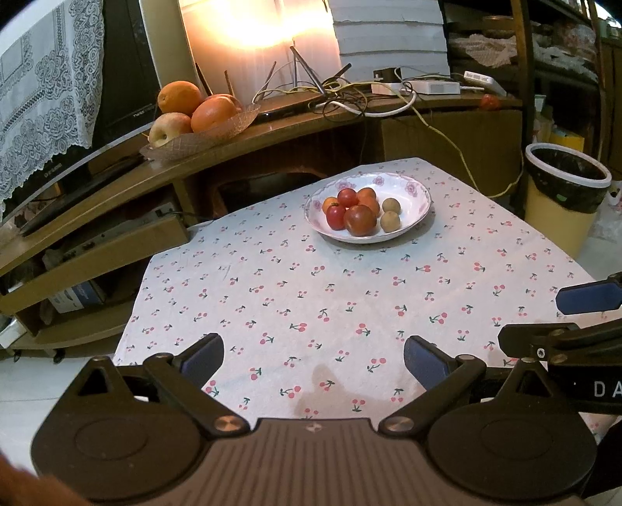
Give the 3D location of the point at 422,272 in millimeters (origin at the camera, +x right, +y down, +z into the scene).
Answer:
(126, 3, 318)

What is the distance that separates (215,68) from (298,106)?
1.205 ft

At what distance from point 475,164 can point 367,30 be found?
1.697ft

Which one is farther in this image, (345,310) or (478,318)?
(345,310)

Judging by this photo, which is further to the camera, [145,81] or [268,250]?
[145,81]

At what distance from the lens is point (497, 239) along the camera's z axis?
324 millimetres

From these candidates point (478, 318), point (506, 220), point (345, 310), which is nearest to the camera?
point (478, 318)

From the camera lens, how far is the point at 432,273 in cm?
31.4

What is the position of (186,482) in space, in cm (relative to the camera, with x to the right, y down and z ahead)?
(-2.3, 3.9, 3.9)

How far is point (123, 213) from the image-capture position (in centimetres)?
49.8

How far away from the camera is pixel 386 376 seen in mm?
236

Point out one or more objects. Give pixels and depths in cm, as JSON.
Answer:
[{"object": "white cherry-print tablecloth", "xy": [311, 296], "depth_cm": 33.1}, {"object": "brown wooden shelf", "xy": [272, 132], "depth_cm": 46.1}, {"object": "apple", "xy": [170, 128], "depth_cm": 40.3}]

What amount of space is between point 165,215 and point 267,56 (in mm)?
575

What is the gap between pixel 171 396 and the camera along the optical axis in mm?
69

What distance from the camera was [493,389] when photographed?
0.260ft

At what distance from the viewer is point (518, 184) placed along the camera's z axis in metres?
0.649

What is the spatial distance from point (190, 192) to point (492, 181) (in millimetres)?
712

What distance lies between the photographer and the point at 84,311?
2.043 feet
